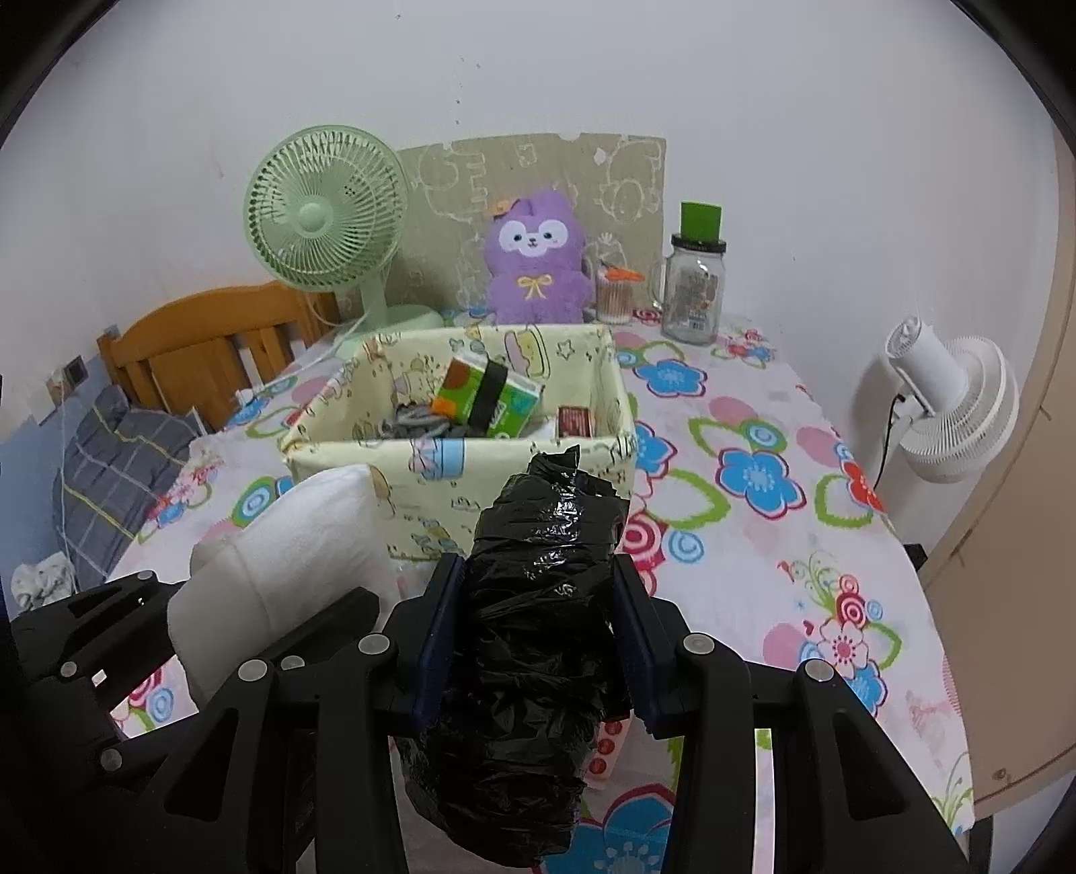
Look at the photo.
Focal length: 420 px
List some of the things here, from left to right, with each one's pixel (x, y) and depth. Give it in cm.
1. green electric fan: [325, 209], 35.4 cm
2. cream fabric storage box: [432, 494], 21.1 cm
3. green box: [520, 396], 30.9 cm
4. purple plush toy: [533, 251], 48.6 cm
5. small red box: [575, 421], 27.3 cm
6. red pill blister pack: [611, 735], 16.8 cm
7. cotton swab container: [615, 287], 52.7 cm
8. glass mason jar: [688, 288], 46.1 cm

